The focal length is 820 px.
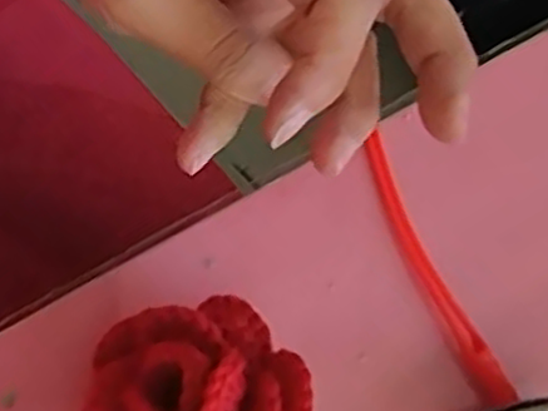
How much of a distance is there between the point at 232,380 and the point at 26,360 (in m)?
0.078

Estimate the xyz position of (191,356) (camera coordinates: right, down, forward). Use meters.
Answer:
(-0.023, 0.041, 0.222)

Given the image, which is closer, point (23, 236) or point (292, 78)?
point (292, 78)

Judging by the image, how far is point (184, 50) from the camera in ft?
0.793

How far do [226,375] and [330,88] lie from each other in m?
0.080

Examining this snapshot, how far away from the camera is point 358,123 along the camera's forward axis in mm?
243

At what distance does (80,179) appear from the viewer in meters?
0.509

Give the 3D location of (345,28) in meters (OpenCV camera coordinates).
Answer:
(0.017, -0.046, 0.216)

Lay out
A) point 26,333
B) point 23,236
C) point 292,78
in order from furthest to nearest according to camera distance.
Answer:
point 23,236, point 26,333, point 292,78

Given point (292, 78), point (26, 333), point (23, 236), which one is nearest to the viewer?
point (292, 78)

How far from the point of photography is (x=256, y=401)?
223 millimetres

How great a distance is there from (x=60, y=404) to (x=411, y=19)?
159mm

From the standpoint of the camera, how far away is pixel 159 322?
0.235 metres

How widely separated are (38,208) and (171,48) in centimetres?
29.1

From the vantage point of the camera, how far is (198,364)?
222 millimetres

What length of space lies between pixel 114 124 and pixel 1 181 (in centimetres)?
8.2

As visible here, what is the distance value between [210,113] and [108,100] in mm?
288

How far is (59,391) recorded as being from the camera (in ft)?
0.847

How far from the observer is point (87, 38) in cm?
52.7

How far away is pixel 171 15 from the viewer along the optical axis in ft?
0.779

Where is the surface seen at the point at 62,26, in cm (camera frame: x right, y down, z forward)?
(-13.7, -11.7, 51.5)

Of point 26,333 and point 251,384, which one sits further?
point 26,333

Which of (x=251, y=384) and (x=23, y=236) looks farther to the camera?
(x=23, y=236)
